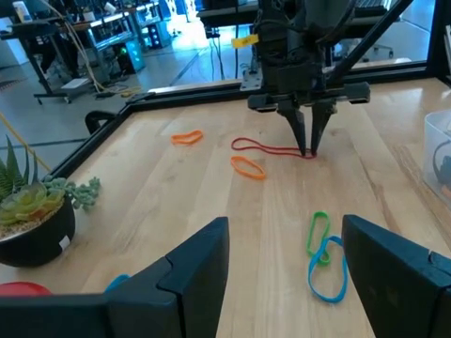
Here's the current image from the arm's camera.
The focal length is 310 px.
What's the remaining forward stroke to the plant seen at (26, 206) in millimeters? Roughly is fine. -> 190 mm
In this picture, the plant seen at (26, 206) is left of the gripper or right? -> left
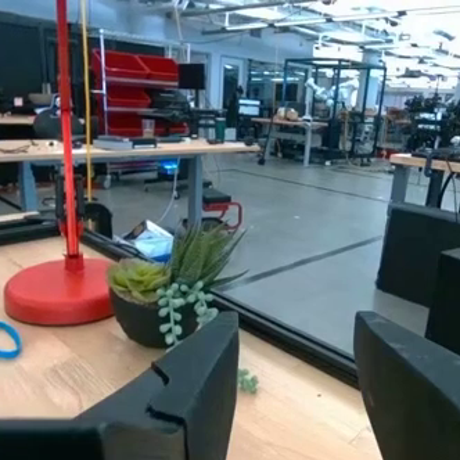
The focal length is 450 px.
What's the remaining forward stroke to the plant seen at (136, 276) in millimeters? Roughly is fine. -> 301 mm
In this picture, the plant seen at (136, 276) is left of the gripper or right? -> left
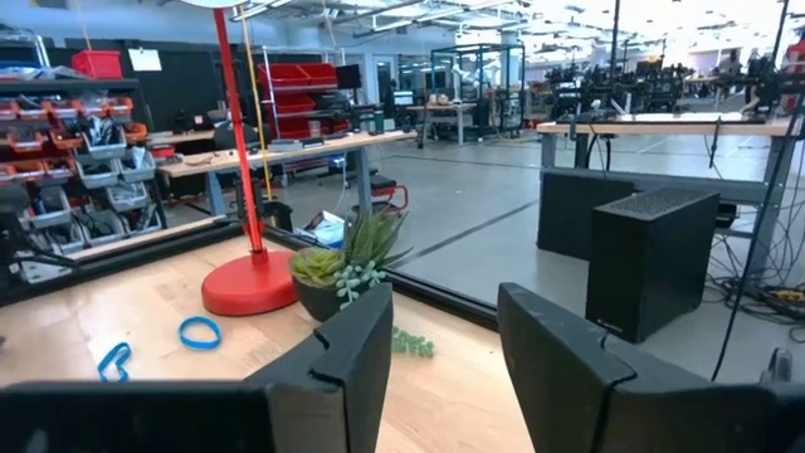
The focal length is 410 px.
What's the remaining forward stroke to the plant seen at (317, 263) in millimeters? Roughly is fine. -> 300 mm
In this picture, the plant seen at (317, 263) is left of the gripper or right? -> left
